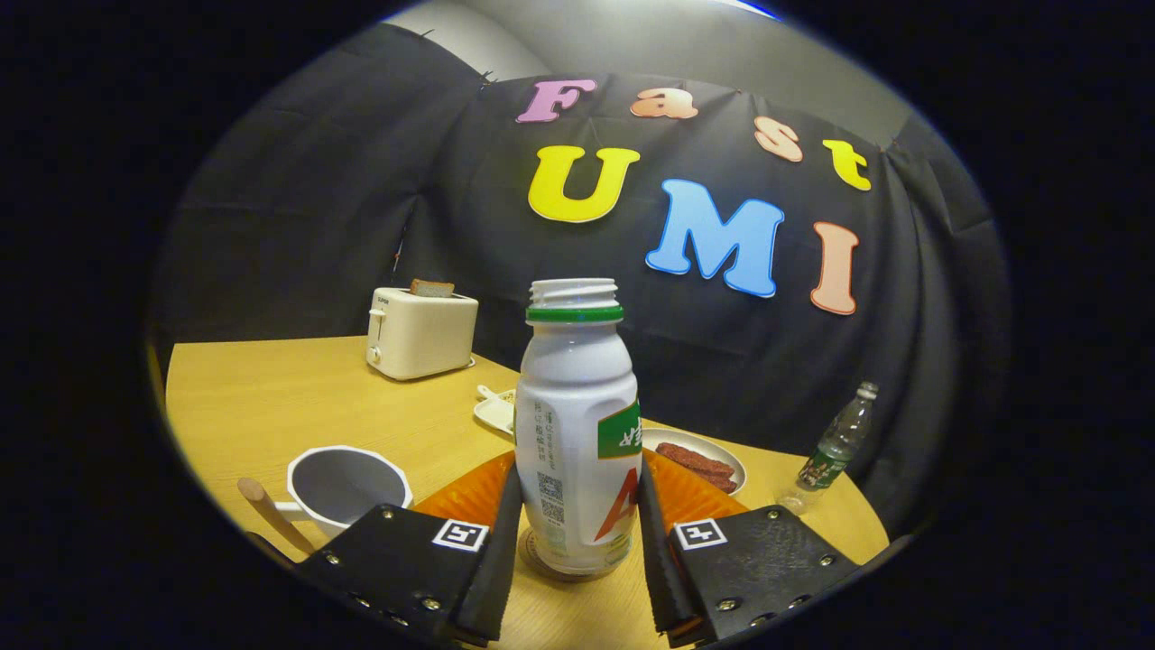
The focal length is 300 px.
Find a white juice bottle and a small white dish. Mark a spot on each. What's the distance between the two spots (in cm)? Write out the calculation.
White juice bottle: at (575, 409), depth ≈ 9.3 cm
Small white dish: at (655, 436), depth ≈ 42.0 cm
Gap across the image ≈ 18.7 cm
Depth gap = 42.0 - 9.3 = 32.7 cm
Total distance = sqrt(gap across the image^2 + depth gap^2) = sqrt(18.7^2 + 32.7^2) = 37.7 cm
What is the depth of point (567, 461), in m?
0.095
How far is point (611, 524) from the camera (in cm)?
10.5
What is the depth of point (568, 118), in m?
0.668
